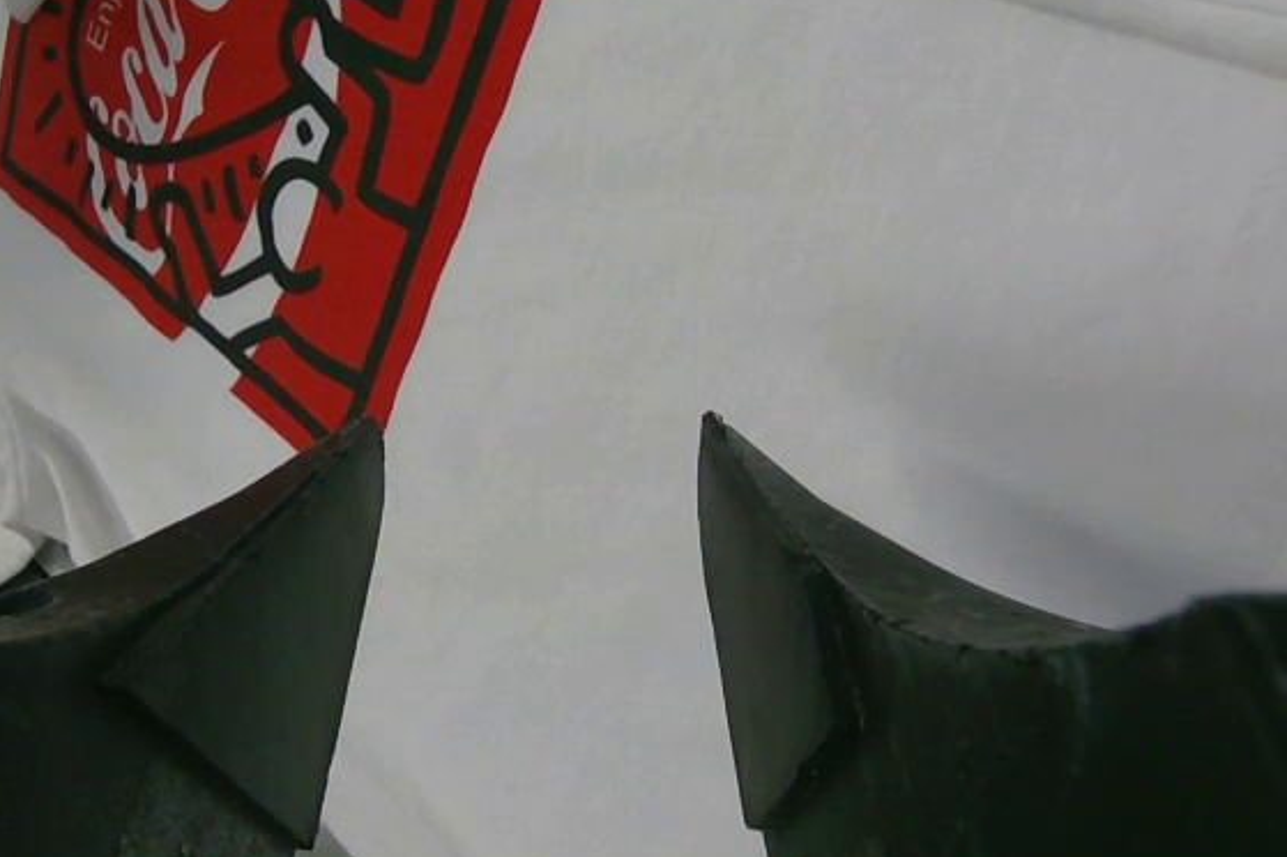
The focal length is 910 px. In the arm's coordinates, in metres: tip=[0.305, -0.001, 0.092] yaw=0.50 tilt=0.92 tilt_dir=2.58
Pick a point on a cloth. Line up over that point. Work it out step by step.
Cloth: at (507, 157)
Where the gripper would land: (730, 379)
Error right in the picture ≈ -0.065 m
Error up in the picture ≈ 0.054 m
Picture right, in the arm's axes = (cos(yaw), sin(yaw)) = (cos(0.50), sin(0.50)) = (0.878, 0.479)
Picture up, in the arm's axes = (-sin(yaw), cos(yaw)) = (-0.479, 0.878)
Move = error right × picture right + error up × picture up = -0.065 × (0.878, 0.479) + 0.054 × (-0.479, 0.878) = (-0.083, 0.016) m
Goal = tip + move = (0.305, -0.001) + (-0.083, 0.016) = (0.222, 0.015) m
Length of the move = √((-0.083)² + 0.016²) = 0.085 m
Lined up before the move (within 0.02 m)? 0.085 ≥ 0.02, so no
